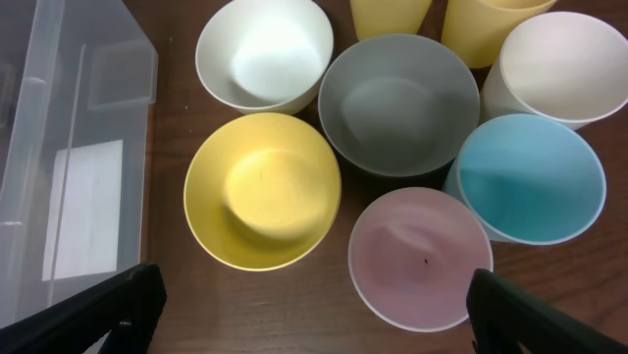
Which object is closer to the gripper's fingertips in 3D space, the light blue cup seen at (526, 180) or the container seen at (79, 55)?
The light blue cup.
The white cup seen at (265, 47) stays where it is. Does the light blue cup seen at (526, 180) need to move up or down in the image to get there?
Up.
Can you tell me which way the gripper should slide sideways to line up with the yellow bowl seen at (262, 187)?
Left.
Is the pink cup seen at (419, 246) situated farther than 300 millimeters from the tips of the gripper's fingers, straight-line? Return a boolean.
False
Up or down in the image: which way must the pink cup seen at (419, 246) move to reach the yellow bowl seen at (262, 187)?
Up.
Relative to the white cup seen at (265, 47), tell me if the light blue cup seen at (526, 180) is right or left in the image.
Right.
